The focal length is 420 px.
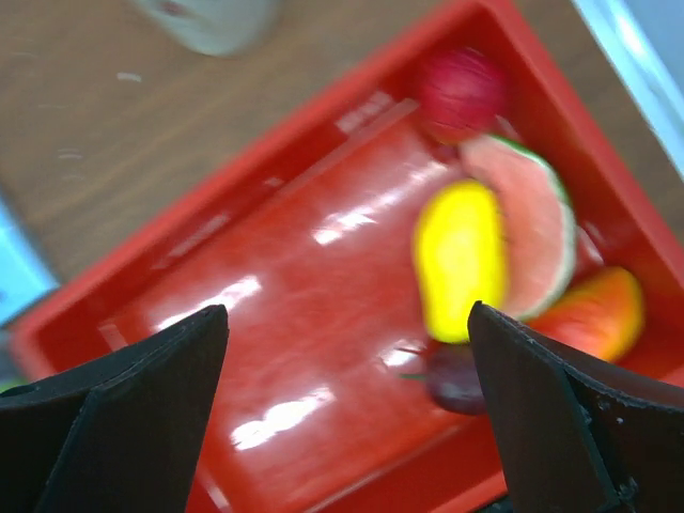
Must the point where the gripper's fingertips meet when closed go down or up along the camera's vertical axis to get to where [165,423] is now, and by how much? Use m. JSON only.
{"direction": "down", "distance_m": 0.021}

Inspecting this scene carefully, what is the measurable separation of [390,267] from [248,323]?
0.135 m

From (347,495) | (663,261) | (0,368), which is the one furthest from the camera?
(0,368)

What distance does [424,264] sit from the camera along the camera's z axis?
0.310 metres

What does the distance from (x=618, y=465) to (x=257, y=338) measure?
33.3 cm

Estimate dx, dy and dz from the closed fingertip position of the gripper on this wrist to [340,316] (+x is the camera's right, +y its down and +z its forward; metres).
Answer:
(-0.007, 0.028, 0.213)

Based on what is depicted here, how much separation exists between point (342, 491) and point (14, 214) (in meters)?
0.406

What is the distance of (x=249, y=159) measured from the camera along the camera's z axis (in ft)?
0.950

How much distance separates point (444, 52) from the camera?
0.284m

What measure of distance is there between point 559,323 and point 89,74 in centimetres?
45.7

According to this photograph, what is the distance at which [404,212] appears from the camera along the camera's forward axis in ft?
1.152

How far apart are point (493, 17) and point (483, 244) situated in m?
0.145

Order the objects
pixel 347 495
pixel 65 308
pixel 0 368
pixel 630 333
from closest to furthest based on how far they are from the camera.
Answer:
pixel 630 333 → pixel 65 308 → pixel 347 495 → pixel 0 368

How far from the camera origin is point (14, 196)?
1.316 feet

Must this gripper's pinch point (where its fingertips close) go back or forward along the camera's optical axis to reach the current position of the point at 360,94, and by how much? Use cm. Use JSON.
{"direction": "forward", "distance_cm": 13.6}

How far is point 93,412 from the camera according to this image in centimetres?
7.3

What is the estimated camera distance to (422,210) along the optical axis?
349 millimetres

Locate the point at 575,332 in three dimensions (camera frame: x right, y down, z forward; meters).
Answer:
(0.158, 0.049, 0.294)

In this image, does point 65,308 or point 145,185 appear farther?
point 145,185

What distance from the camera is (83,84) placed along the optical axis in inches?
15.20

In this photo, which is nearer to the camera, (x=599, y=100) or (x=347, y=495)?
(x=599, y=100)

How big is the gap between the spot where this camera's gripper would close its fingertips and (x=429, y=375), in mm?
193

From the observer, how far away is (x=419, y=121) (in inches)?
13.58

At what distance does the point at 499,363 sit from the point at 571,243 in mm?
213

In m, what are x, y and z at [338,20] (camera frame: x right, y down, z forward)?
(-0.010, -0.206, 0.354)

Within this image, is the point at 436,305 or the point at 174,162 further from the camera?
the point at 174,162

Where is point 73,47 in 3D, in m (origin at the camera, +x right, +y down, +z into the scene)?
(-0.257, -0.200, 0.385)
